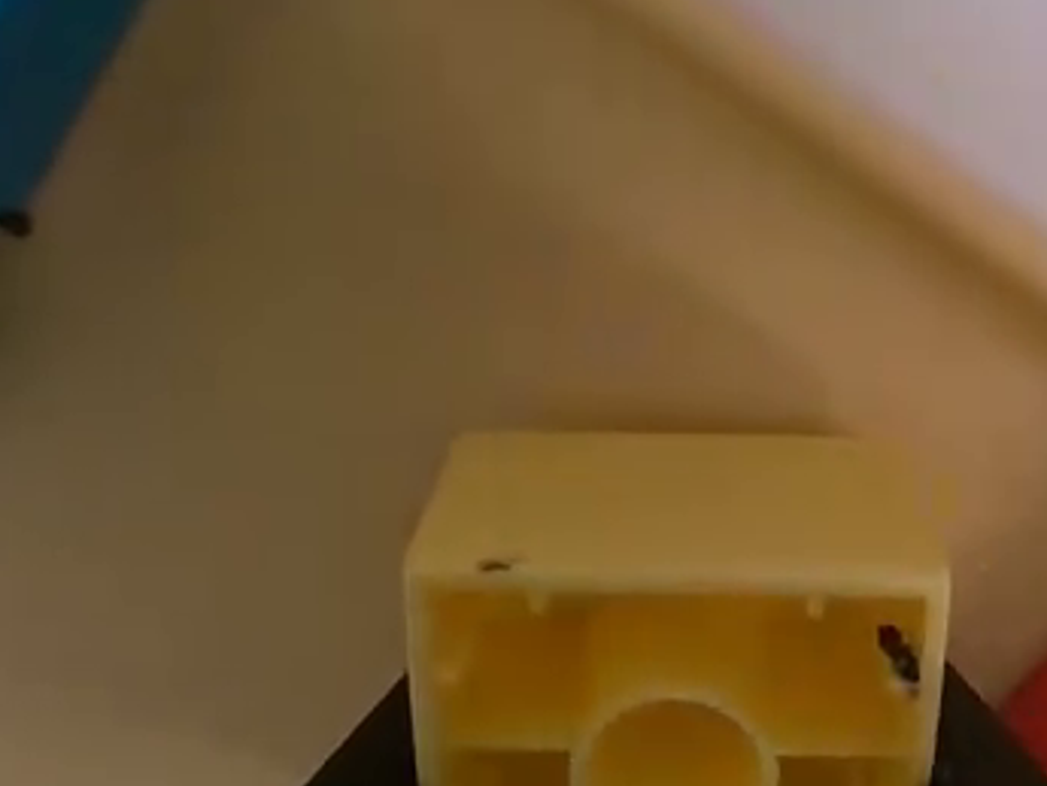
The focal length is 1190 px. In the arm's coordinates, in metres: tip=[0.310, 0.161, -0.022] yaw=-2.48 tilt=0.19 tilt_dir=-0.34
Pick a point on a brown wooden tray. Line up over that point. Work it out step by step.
Brown wooden tray: at (432, 223)
Going straight down, the gripper lands at: (672, 720)
Offset right in the image: about -0.018 m
Offset up in the image: about 0.040 m
Image right, in the arm's axes = (cos(yaw), sin(yaw)) = (cos(-2.48), sin(-2.48)) = (-0.789, -0.614)
Image up, in the arm's axes = (-sin(yaw), cos(yaw)) = (0.614, -0.789)
Move = offset right * image right + offset up * image up = -0.018 * (-0.789, -0.614) + 0.040 * (0.614, -0.789) = (0.039, -0.021) m
New position = tip + move = (0.310, 0.161) + (0.039, -0.021) = (0.349, 0.140) m
Length of the move = sqrt(0.039^2 + (-0.021)^2) = 0.044 m
Lined up already (within 0.02 m)? 0.044 >= 0.02, so no
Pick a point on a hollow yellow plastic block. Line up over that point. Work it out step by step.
Hollow yellow plastic block: at (678, 517)
Going straight down, the gripper lands at: (672, 720)
Offset right in the image: about 0.001 m
Offset up in the image: about 0.023 m
Image right, in the arm's axes = (cos(yaw), sin(yaw)) = (cos(-2.48), sin(-2.48)) = (-0.789, -0.614)
Image up, in the arm's axes = (-sin(yaw), cos(yaw)) = (0.614, -0.789)
Move = offset right * image right + offset up * image up = 0.001 * (-0.789, -0.614) + 0.023 * (0.614, -0.789) = (0.013, -0.019) m
New position = tip + move = (0.310, 0.161) + (0.013, -0.019) = (0.323, 0.142) m
Length of the move = sqrt(0.013^2 + (-0.019)^2) = 0.023 m
Lined up already (within 0.02 m)? 0.023 >= 0.02, so no
